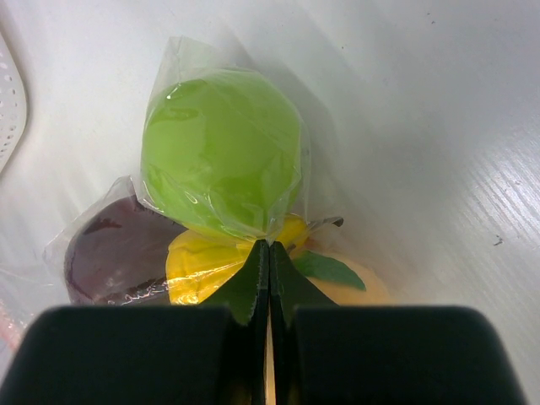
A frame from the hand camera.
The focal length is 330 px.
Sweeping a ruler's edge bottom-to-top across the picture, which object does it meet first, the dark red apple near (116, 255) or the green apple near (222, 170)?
the dark red apple
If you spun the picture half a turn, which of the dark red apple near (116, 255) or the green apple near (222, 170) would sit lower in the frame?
the green apple
